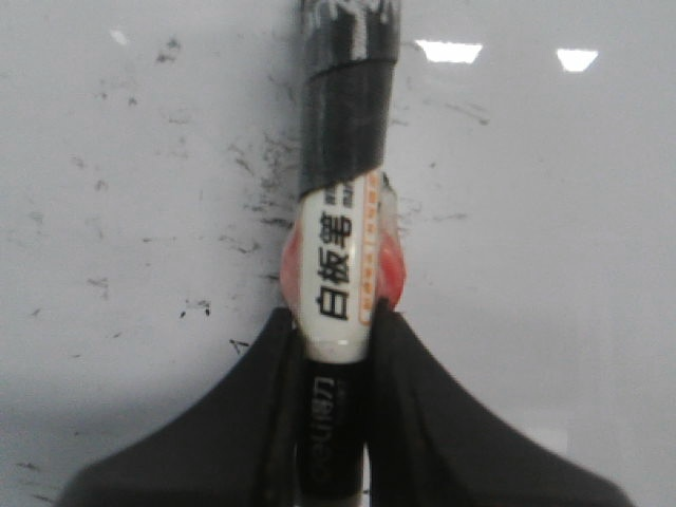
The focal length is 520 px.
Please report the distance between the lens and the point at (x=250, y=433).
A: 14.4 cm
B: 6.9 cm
B
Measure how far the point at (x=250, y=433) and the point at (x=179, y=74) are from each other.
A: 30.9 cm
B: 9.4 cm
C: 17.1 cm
B
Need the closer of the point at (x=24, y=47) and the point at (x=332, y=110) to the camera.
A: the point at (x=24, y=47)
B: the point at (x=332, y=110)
B
